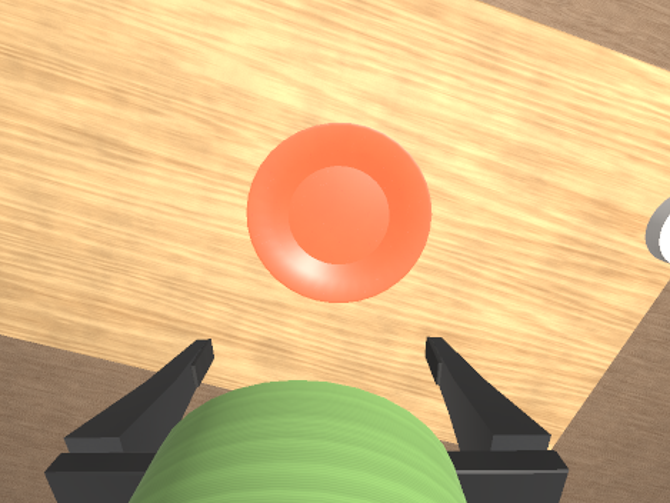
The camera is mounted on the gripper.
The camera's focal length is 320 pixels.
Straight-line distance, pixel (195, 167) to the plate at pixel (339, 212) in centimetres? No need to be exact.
16 centimeters
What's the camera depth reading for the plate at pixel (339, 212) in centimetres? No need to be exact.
35 centimeters
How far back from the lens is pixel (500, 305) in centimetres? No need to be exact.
40 centimeters
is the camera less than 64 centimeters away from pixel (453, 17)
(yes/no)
yes
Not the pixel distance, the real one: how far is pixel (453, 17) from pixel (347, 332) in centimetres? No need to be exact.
36 centimeters
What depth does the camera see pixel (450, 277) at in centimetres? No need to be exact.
39 centimeters
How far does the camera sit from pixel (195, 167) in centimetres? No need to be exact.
34 centimeters
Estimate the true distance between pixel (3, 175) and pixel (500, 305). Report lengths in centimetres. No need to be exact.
59 centimeters
